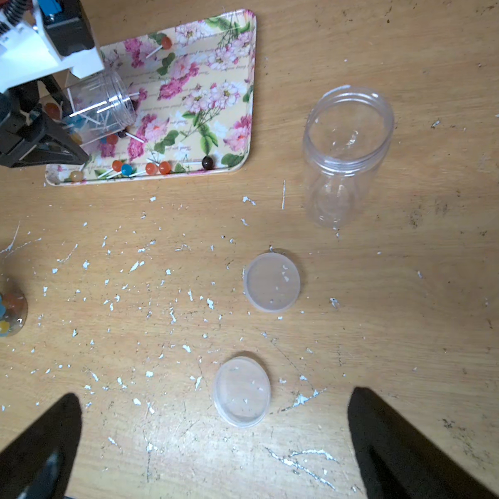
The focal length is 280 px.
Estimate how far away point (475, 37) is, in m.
0.27
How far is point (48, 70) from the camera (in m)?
0.24
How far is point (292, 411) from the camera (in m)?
0.25
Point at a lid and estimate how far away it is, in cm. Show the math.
Location: (270, 276)
Endpoints: (243, 282), (300, 282)
Size in pixels = 300 - 243 = 57 px
Real size ≈ 5.4 cm
Depth = focal length · real size / size in pixels = 280 · 5.4 / 57 = 26.5 cm
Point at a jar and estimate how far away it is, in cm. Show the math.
Location: (351, 120)
Endpoints: (302, 144), (379, 167)
Size in pixels = √((379 - 302)² + (167 - 144)²) = 80 px
Real size ≈ 5.0 cm
Depth = focal length · real size / size in pixels = 280 · 5.0 / 80 = 17.5 cm
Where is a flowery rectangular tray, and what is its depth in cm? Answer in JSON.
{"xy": [190, 85], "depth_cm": 36.8}
